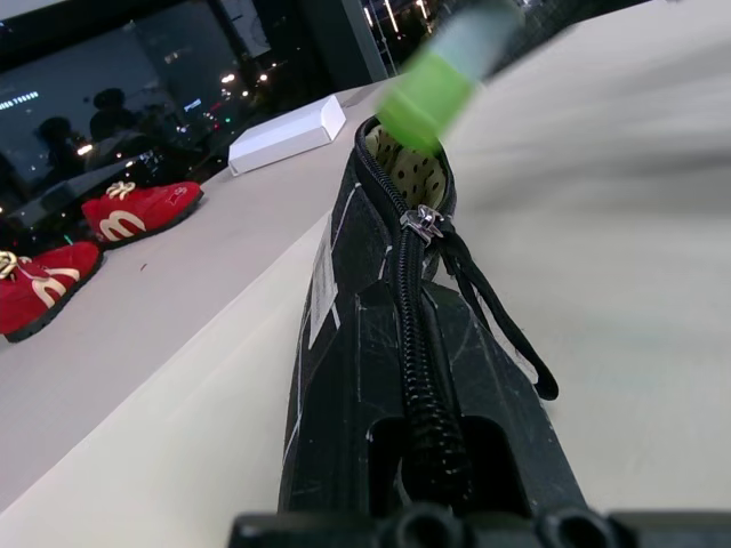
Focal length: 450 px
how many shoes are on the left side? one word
Two
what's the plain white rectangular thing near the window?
a white box
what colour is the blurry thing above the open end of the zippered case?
bright green and whitish
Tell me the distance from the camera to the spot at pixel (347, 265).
13.1 cm
